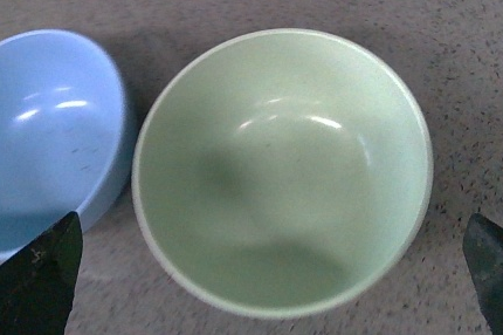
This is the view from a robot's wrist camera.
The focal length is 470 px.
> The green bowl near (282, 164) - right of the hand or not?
yes
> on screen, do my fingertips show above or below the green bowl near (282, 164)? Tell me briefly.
The fingertips appear below the green bowl near (282, 164) in the photo.
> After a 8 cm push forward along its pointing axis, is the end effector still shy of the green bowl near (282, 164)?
yes
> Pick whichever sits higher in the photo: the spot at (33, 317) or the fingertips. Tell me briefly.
The fingertips are higher in the photo.
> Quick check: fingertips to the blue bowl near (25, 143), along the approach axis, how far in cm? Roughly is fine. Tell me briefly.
Roughly 18 cm ahead of the tips.
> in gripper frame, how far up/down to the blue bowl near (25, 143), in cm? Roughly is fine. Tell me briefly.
You'd move 10 cm down.
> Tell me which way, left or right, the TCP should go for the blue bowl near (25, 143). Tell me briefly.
I'm going with left.
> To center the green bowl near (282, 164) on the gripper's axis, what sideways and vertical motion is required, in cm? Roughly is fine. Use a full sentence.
Move the gripper 2 cm to the right and 8 cm down.
